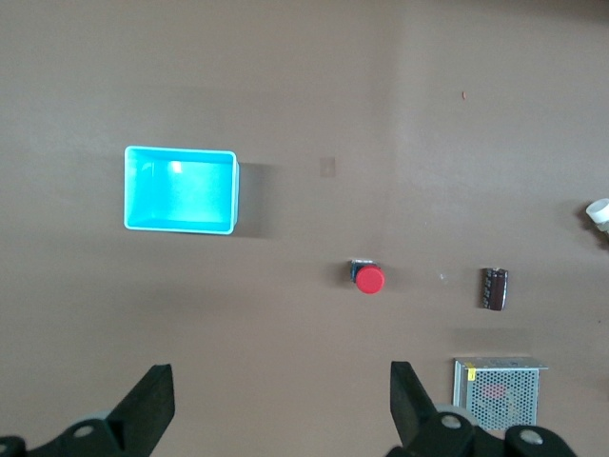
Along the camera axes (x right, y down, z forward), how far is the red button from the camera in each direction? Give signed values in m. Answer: (0.085, 0.058, 0.489)
